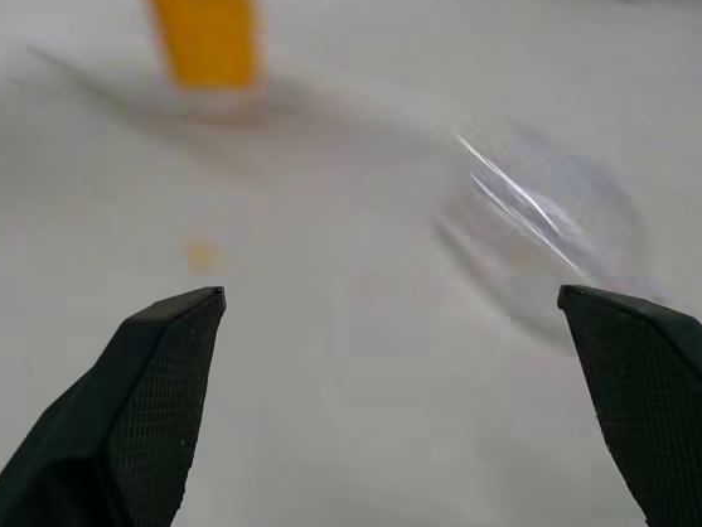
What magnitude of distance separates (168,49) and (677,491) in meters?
0.32

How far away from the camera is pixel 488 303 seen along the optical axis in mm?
233

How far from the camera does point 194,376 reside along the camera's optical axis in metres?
0.08

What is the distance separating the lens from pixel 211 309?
0.317 feet

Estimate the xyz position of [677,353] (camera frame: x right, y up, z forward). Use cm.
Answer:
(4.5, -1.3, 7.0)

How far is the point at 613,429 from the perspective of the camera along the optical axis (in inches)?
3.34

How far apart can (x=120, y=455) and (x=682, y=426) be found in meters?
0.07

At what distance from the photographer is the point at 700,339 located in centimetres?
7.2

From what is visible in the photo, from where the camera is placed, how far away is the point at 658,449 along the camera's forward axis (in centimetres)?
7.3

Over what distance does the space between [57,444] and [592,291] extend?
0.09 m

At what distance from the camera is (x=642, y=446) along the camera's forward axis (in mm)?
77

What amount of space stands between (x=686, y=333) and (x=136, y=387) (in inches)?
3.03

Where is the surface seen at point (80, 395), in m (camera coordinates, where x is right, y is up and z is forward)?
(-0.034, -0.017, 0.062)

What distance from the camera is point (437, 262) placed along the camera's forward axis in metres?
0.25

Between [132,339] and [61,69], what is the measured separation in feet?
1.16

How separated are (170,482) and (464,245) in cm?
20.7

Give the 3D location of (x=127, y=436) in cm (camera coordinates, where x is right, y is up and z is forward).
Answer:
(-2.7, -2.1, 6.1)

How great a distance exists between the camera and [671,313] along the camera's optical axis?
0.08 m
